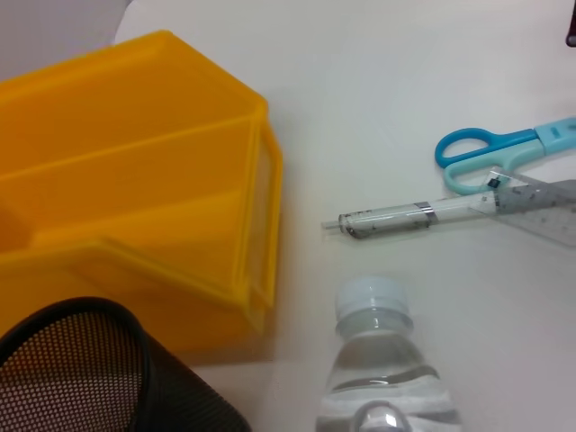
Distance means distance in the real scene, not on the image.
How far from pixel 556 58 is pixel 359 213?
0.542ft

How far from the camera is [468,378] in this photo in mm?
247

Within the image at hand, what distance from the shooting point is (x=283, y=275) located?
0.32 m

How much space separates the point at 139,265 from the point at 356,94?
236 mm

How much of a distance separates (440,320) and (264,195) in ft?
0.37

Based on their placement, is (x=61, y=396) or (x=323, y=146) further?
(x=323, y=146)

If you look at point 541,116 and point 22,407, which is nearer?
point 22,407

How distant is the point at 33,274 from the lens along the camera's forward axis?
23.0 centimetres

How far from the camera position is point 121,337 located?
217mm

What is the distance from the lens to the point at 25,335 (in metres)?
0.22

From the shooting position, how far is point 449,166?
31.4 cm

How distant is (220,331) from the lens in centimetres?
26.4

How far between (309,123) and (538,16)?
0.17 m

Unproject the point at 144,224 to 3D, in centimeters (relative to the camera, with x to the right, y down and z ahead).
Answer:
(-9.5, 0.5, 38.0)

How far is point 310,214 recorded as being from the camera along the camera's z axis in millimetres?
340

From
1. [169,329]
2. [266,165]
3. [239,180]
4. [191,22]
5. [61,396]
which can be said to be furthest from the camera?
[191,22]

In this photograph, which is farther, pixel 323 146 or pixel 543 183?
pixel 323 146

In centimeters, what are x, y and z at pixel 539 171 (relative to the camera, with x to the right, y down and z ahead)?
(14.0, -2.5, 30.1)

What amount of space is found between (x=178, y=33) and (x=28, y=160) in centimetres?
24.7

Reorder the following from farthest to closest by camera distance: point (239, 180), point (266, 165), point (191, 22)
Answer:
point (191, 22) → point (239, 180) → point (266, 165)

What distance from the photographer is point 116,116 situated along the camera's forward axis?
1.071 ft

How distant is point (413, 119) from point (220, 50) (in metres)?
0.22

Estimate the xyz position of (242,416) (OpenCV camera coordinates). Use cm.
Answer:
(-1.9, 9.7, 27.0)
